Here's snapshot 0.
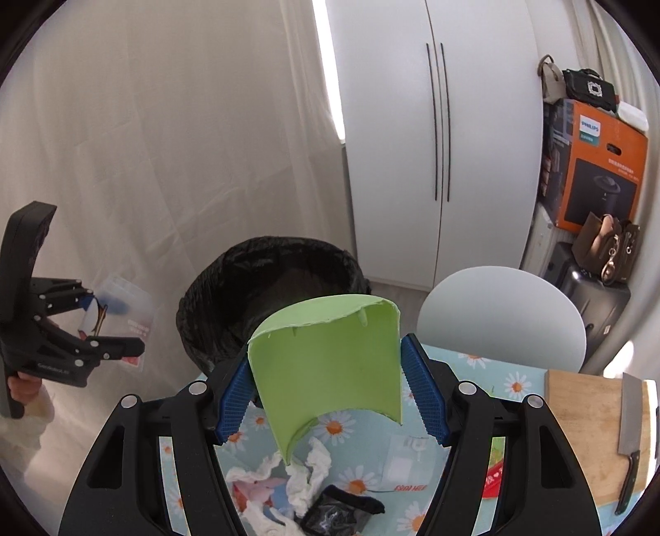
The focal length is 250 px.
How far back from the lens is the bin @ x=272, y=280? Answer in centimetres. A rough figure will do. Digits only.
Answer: 44
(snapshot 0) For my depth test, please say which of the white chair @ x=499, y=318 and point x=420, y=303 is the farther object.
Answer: point x=420, y=303
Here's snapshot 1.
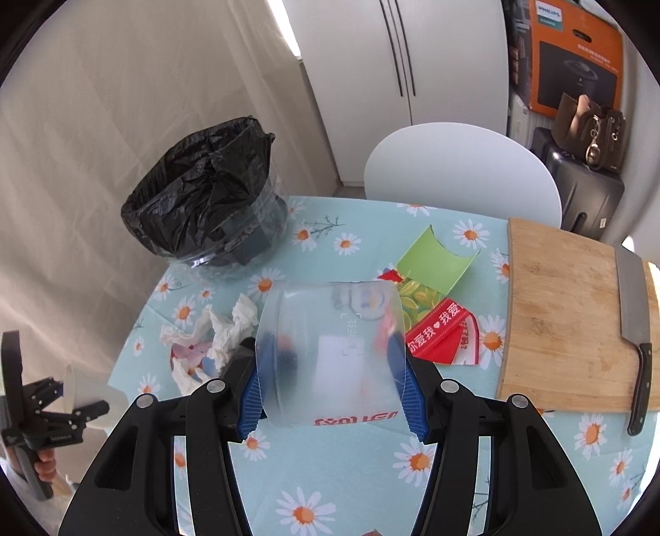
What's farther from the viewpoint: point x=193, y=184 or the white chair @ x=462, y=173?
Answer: white chair @ x=462, y=173
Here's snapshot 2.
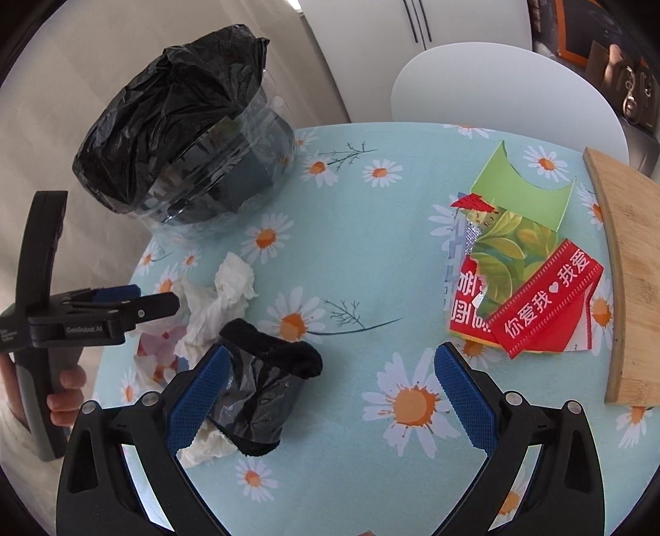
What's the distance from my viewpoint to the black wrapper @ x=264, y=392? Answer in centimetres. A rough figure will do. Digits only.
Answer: 13
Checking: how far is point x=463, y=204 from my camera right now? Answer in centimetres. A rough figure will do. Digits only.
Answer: 13
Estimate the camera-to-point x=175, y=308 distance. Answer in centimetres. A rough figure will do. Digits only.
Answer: 17
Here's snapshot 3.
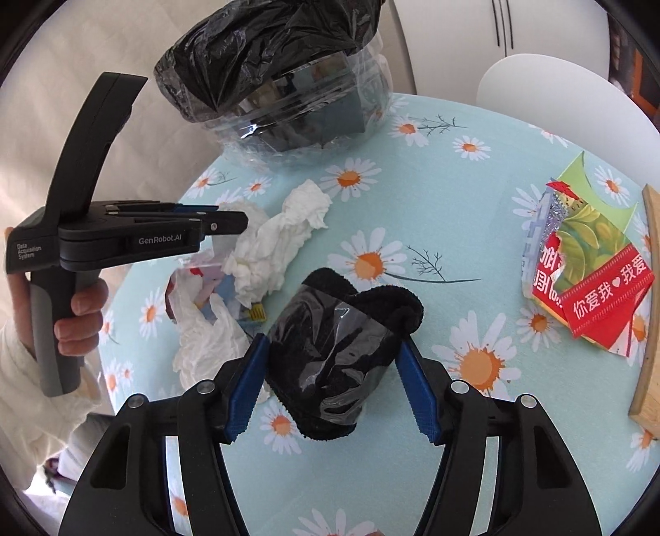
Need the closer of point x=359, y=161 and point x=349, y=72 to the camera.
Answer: point x=349, y=72
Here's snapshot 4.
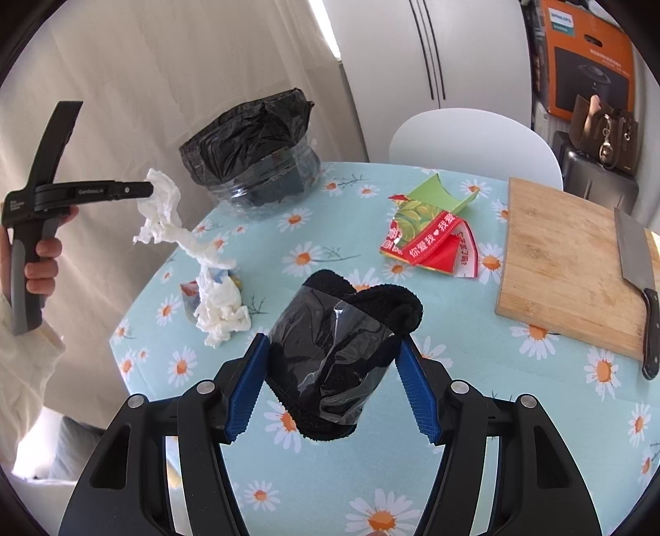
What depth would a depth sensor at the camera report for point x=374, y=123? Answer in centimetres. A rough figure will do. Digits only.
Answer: 129
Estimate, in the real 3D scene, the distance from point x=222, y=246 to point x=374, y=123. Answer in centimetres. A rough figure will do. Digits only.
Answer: 128
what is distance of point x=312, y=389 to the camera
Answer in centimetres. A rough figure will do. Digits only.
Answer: 9
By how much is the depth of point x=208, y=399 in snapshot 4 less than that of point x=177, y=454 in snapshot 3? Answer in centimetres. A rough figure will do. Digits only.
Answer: 9
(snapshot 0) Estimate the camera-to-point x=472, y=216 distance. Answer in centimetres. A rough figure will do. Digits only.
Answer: 110
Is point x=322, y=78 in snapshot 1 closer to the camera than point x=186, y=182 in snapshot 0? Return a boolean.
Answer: false
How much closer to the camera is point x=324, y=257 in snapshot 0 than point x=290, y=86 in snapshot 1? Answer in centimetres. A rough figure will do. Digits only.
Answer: 57
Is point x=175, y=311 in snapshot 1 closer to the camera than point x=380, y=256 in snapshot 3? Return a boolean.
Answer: false
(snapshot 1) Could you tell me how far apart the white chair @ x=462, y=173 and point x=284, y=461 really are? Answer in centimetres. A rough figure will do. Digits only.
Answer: 51
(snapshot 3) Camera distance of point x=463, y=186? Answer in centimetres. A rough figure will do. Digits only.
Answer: 18
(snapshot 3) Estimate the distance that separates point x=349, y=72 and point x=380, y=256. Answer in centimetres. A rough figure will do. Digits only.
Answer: 16
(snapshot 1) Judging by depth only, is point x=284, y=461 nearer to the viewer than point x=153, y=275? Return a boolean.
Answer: true
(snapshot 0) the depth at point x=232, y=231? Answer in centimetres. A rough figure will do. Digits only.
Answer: 69
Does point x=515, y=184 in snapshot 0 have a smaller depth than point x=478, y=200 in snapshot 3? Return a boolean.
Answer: false
